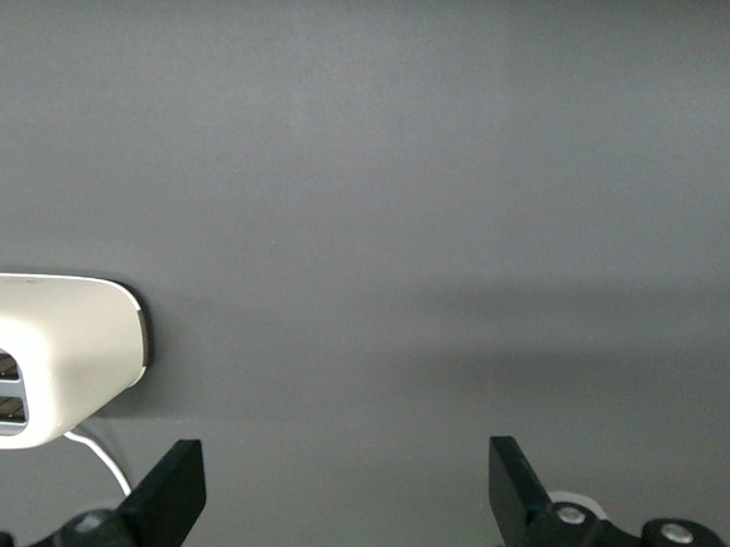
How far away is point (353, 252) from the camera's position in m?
0.54

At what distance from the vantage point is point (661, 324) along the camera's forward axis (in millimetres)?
521

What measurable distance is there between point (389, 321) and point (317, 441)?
178 mm

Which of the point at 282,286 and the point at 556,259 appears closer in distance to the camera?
the point at 556,259

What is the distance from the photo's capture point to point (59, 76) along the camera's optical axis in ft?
1.74

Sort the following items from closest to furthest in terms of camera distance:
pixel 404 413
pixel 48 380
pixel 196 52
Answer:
pixel 48 380, pixel 196 52, pixel 404 413

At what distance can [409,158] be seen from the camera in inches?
20.20

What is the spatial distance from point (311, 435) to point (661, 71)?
0.54 m

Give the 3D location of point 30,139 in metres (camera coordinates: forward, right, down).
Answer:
(0.550, -0.369, -0.148)

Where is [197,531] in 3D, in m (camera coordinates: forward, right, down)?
(0.639, -0.220, 0.339)

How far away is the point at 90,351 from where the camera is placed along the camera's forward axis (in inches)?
18.82

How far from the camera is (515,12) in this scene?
0.47m

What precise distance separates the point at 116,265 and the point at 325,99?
30.6 cm

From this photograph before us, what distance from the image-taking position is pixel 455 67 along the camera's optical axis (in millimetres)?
490

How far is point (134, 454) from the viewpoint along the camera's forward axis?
62.3 centimetres

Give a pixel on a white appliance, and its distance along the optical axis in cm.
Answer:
[47, 355], 43.0 cm

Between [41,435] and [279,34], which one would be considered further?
[279,34]

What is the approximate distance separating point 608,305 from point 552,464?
0.20 meters
